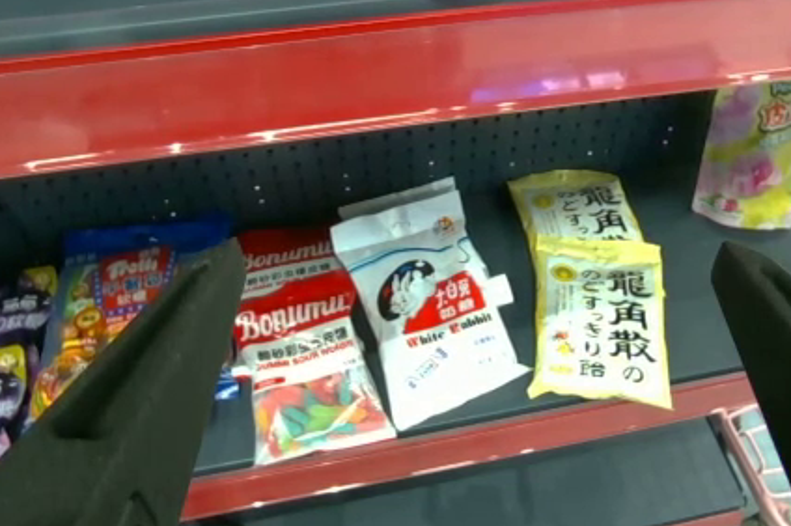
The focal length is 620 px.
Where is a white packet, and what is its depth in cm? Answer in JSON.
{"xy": [407, 254], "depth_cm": 62.1}
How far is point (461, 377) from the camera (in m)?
0.580
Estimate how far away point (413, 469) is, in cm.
58.1
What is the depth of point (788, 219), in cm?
70.1
